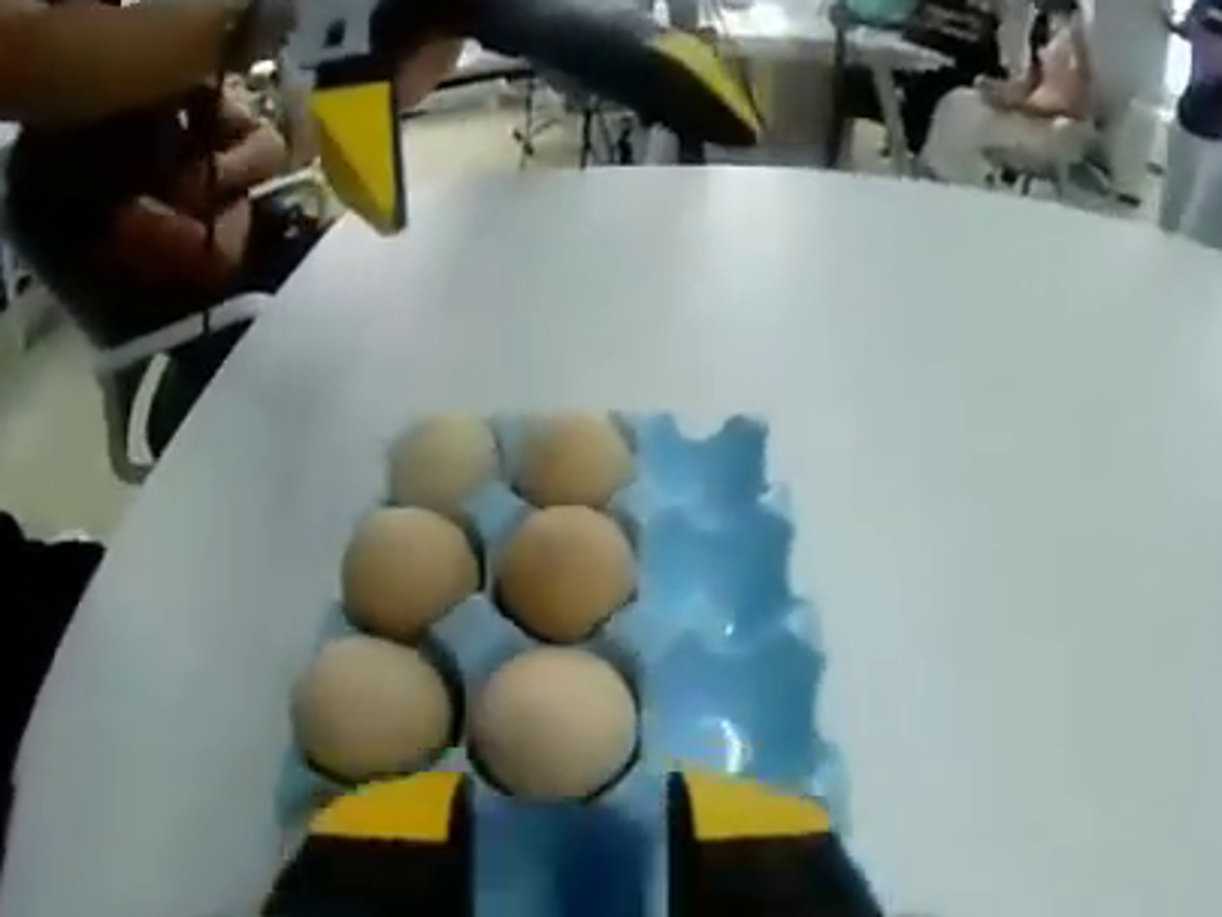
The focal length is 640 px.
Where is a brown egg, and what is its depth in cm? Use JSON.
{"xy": [567, 570], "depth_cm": 16.7}
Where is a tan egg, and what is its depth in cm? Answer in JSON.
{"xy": [412, 564], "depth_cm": 17.0}
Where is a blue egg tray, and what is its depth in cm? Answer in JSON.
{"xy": [558, 897], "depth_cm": 12.1}
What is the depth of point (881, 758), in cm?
16.1
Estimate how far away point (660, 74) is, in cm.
16.1
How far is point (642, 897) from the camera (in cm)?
11.9
